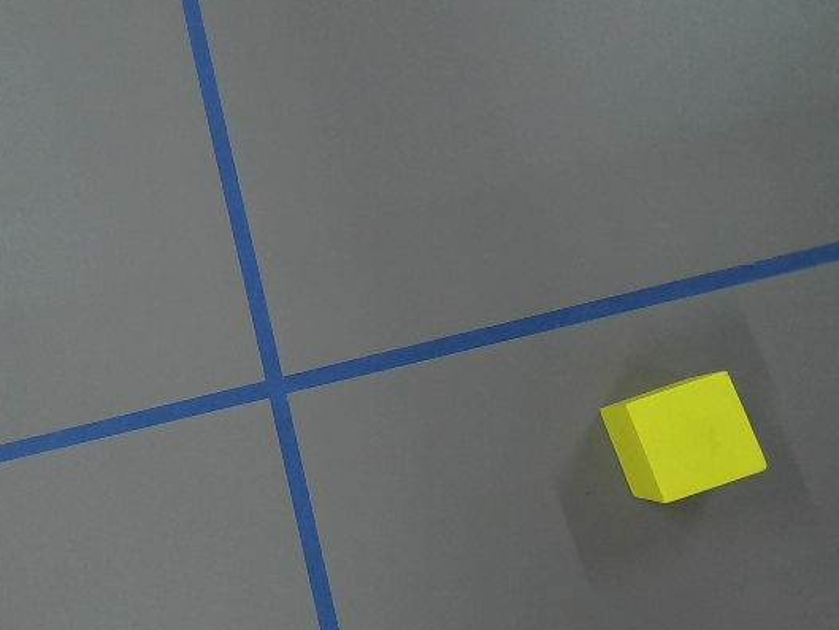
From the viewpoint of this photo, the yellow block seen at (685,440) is 34.7 centimeters away.
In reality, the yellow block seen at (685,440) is 6.4 centimeters wide.
